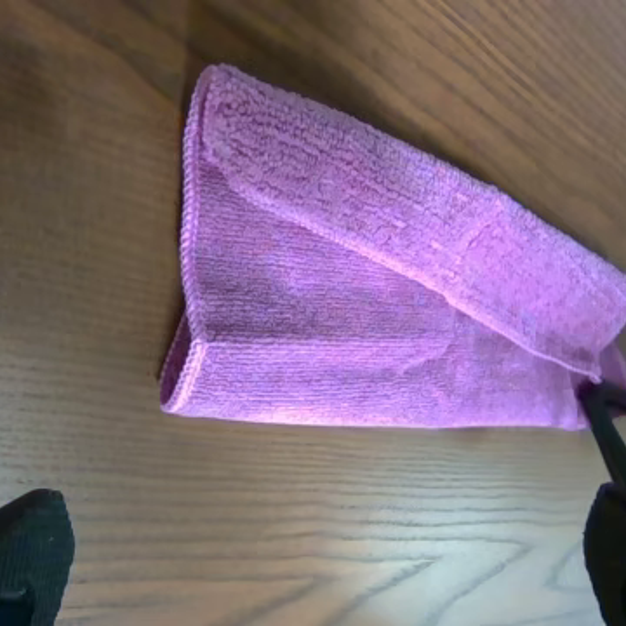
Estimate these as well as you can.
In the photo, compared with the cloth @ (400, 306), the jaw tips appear lower.
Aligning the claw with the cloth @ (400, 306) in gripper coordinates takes 3.8 centimetres to the right and 3.6 centimetres down.
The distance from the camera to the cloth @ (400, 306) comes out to 25.3 centimetres.
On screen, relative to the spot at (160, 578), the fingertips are higher.
